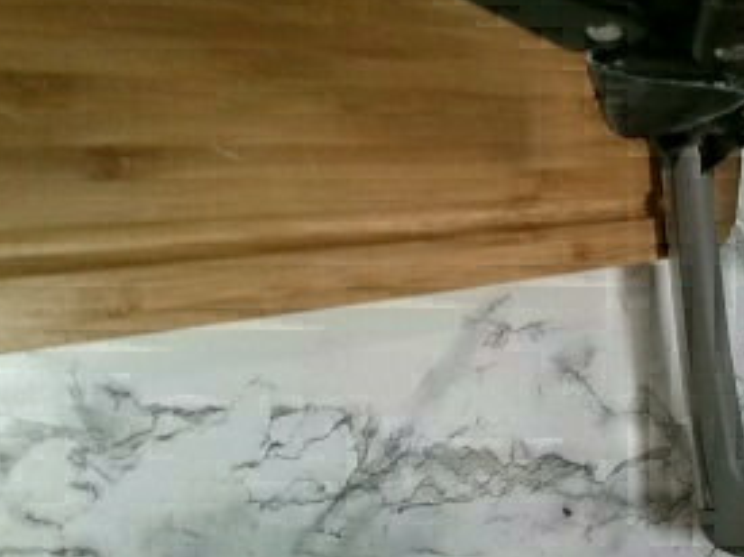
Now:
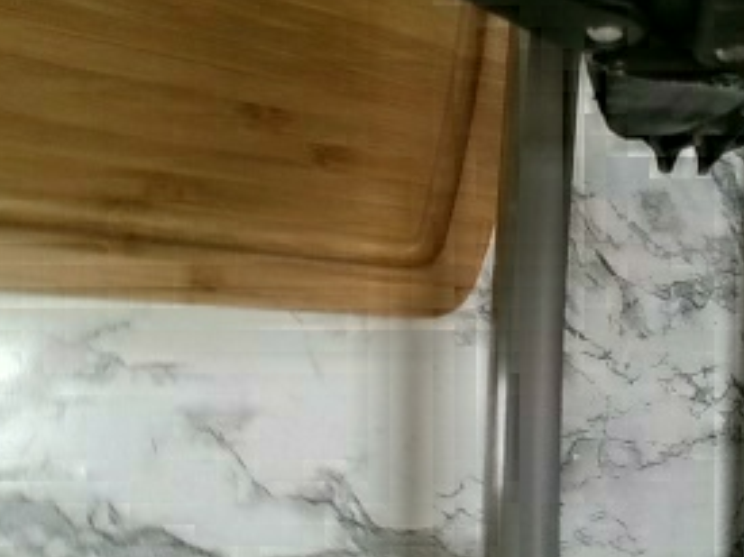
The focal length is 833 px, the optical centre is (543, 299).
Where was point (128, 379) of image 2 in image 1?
[516, 340]
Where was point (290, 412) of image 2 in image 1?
[615, 345]
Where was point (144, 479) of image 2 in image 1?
[538, 418]
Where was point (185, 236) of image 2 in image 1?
[563, 219]
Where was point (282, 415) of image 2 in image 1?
[611, 349]
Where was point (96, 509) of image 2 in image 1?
[513, 448]
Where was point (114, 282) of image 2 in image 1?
[530, 266]
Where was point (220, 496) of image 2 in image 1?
[583, 421]
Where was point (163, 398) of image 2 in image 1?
[539, 351]
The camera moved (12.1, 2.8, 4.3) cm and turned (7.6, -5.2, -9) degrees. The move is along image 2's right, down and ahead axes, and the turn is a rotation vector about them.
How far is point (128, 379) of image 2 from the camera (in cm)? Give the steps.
In image 1: (516, 340)
Lens distortion: small
With the camera's turn undone = (516, 340) rotated by (-7.6, 5.2, 9) degrees = (577, 453)
Shift in x = 577 - 128 = 449 px
Pixels from centre = 577 - 543 = 34 px
Depth = (focal length · move right - pixels from centre · move ahead) / shift = (833 · 12.1 - 34 · 4.3) / 449 = (10079.3 - 146.2) / 449 = 9933.1 / 449 = 22.1 cm
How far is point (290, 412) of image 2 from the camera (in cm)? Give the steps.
In image 1: (615, 345)
Lens distortion: small
With the camera's turn undone = (615, 345) rotated by (-7.6, 5.2, 9) degrees = (676, 475)
Shift in x = 676 - 290 = 386 px
Pixels from centre = 676 - 543 = 133 px
Depth = (focal length · move right - pixels from centre · move ahead) / shift = (833 · 12.1 - 133 · 4.3) / 386 = (10079.3 - 571.9) / 386 = 9507.4 / 386 = 24.6 cm
